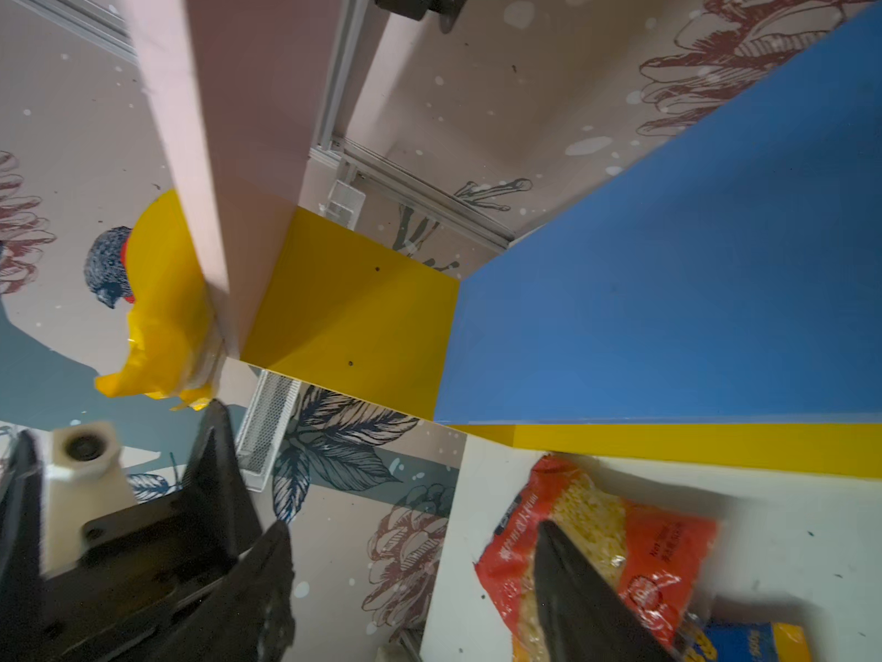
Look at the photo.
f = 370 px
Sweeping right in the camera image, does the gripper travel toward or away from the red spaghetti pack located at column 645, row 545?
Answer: Toward
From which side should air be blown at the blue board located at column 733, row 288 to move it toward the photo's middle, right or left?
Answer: Right
